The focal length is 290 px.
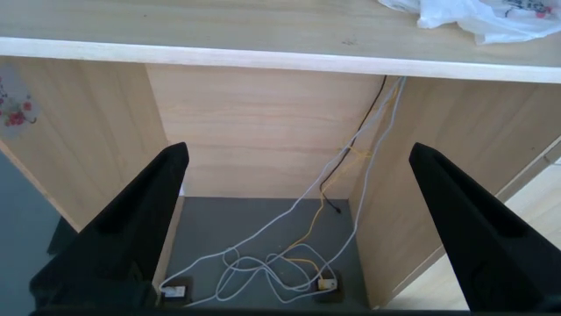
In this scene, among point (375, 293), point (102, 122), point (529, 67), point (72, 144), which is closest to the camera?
point (529, 67)

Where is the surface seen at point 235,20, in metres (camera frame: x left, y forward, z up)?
(0.052, 0.322, 0.160)

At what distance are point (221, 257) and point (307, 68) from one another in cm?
102.6

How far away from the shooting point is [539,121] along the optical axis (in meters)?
0.46

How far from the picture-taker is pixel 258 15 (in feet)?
1.11

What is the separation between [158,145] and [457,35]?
2.888 ft

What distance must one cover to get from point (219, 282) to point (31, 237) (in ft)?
2.39

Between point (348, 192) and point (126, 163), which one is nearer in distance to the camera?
point (126, 163)

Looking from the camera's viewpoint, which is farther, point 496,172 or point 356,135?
point 356,135

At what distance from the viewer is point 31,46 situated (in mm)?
258

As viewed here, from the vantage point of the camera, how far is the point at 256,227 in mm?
1240

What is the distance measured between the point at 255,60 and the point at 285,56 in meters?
0.03

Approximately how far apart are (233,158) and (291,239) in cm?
41.2

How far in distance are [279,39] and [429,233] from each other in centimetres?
65.5

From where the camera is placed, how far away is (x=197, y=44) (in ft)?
0.88

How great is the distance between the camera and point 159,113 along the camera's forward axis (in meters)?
0.96

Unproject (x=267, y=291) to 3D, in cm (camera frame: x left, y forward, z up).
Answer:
(5.2, 109.0, -47.6)

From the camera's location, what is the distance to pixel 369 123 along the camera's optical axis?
3.314 feet

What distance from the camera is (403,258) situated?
853 mm

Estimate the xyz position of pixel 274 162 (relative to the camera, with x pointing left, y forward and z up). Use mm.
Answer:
(27, 1160, 6)

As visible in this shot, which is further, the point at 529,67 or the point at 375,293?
the point at 375,293

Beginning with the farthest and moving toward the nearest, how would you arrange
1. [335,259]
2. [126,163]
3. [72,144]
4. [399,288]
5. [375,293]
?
1. [335,259]
2. [375,293]
3. [399,288]
4. [126,163]
5. [72,144]

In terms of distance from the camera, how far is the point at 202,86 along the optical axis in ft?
2.95
